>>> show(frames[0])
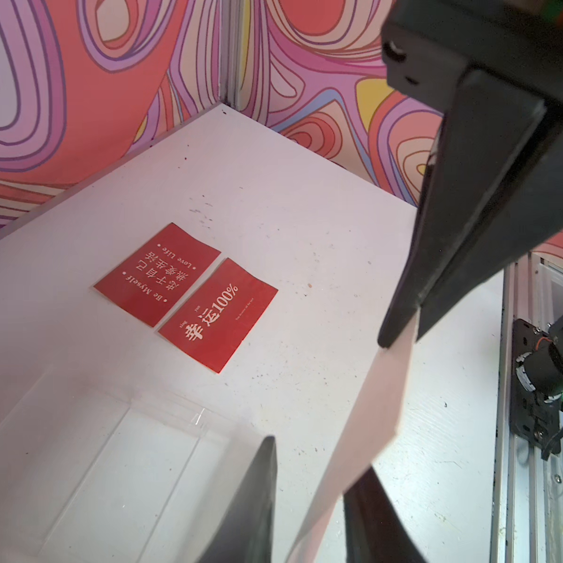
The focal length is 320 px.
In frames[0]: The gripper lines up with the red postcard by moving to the left.
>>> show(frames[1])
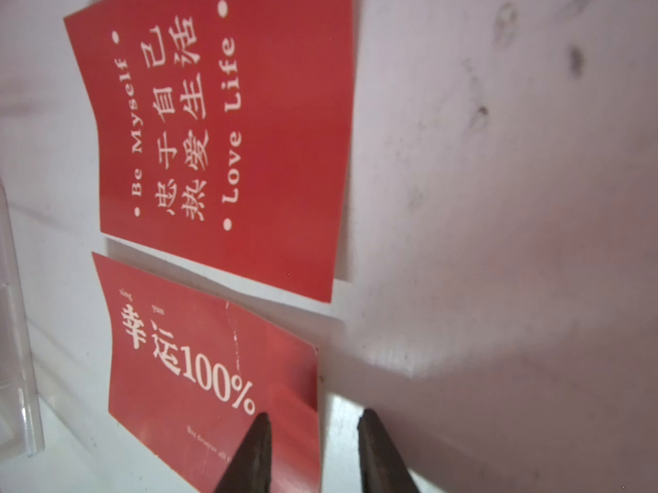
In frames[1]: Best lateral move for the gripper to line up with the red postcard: left.
